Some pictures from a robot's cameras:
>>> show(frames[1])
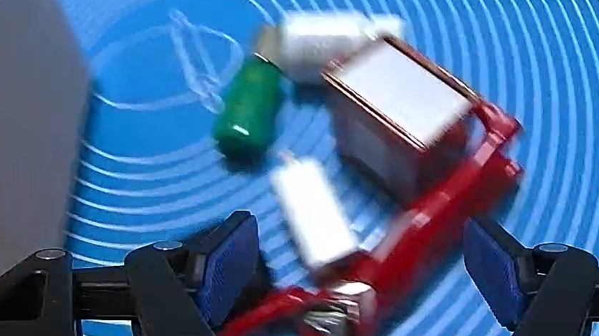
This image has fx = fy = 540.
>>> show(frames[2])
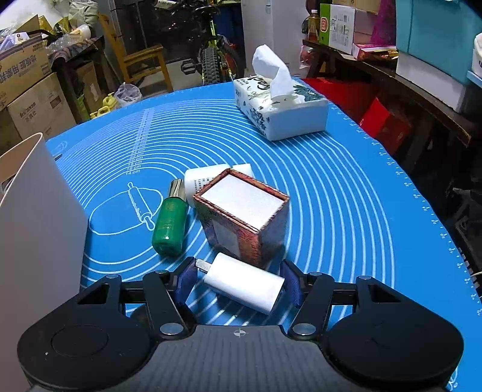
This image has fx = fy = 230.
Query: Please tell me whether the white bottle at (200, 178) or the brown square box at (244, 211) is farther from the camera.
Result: The white bottle
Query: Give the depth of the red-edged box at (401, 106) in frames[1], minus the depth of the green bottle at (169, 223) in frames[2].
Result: 1.1 inches
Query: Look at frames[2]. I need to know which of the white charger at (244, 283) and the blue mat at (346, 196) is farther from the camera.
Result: The blue mat
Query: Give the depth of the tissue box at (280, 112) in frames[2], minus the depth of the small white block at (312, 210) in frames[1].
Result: 1.5 inches
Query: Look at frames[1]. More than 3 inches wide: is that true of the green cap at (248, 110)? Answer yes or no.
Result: No
